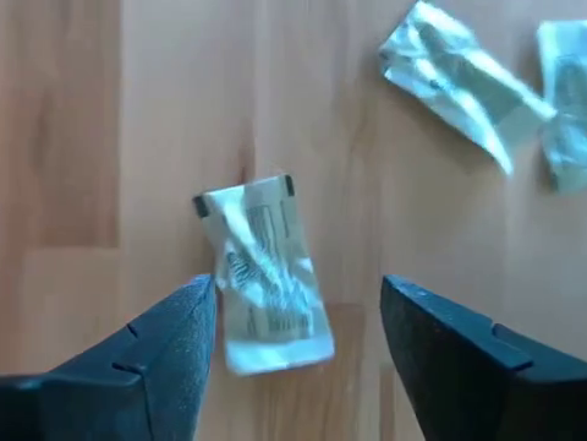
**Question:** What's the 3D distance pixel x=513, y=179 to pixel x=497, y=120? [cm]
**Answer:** About 2.2 cm

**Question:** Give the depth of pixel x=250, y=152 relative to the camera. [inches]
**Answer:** About 5.3 in

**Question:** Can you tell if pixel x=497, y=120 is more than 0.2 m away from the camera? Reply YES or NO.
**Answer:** NO

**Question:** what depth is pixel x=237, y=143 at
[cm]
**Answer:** About 13.4 cm

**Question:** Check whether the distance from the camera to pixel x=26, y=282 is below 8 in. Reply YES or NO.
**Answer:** YES

